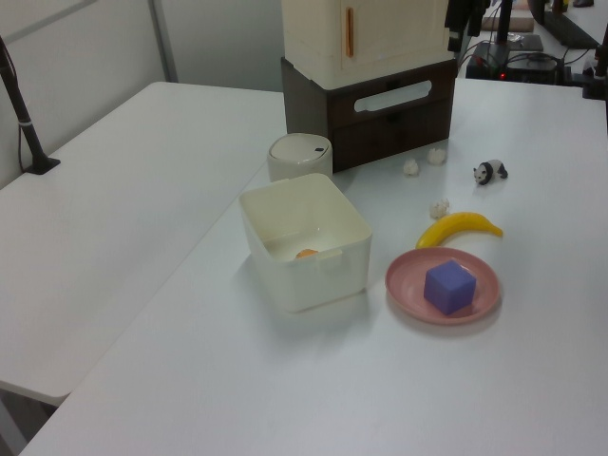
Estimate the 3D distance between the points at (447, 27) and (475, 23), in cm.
12.0
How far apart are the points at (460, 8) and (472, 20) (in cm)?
12.7
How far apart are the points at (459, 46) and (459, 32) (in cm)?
2.4
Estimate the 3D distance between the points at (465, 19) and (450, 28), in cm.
3.0
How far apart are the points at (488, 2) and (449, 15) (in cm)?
13.4
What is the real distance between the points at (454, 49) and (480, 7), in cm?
10.0
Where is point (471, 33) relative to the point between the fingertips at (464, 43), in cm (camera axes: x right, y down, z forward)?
2.2, -2.6, 2.8
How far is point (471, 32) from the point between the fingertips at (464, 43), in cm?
4.4
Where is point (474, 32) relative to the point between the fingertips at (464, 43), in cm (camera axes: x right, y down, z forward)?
2.6, -2.7, 2.4
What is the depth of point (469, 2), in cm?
95.6
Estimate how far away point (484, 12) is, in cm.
102.9
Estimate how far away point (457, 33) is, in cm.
97.0
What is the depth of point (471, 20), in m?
1.05
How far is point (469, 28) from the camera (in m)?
1.06
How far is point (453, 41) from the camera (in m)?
0.98
